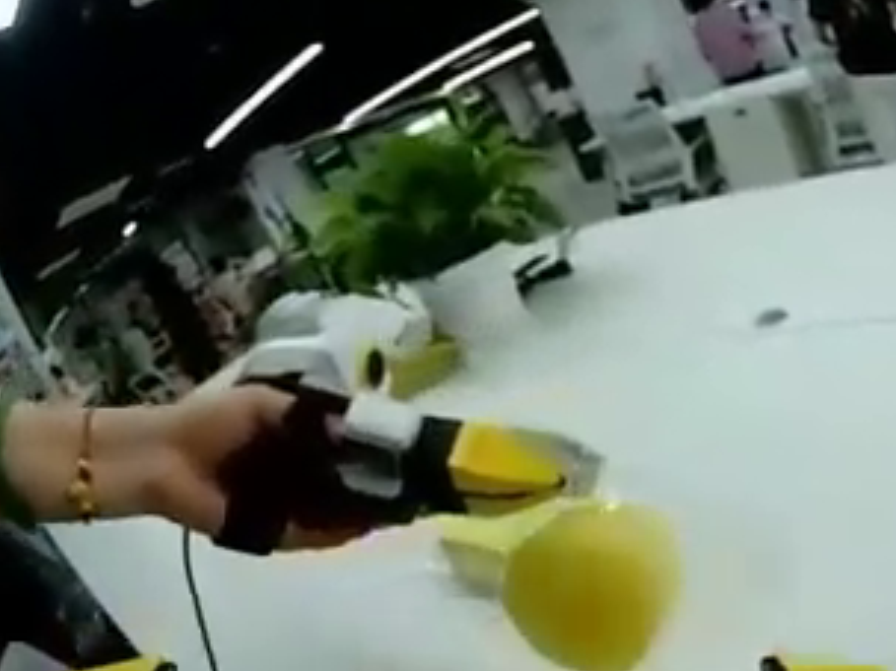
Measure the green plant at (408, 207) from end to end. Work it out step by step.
Physical span: about 35.8 cm
Edges: (315, 242), (542, 157)
Span in the image = sqrt((542 - 315)^2 + (242 - 157)^2) = 242 px
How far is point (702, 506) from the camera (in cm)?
40.6
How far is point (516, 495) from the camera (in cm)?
27.1
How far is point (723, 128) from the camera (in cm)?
279.8
